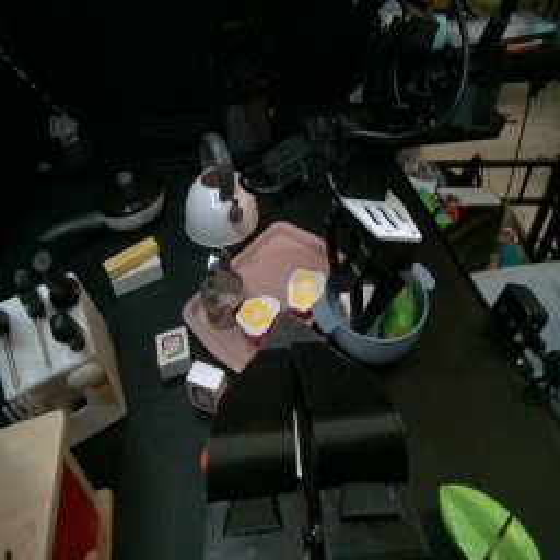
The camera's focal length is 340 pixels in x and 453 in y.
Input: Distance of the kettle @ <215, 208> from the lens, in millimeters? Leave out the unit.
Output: 536
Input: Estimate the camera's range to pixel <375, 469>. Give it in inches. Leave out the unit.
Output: 2.5
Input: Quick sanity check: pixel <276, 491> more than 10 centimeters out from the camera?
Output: no
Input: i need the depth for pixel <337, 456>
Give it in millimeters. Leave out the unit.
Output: 62
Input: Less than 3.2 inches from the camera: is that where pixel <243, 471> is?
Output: yes
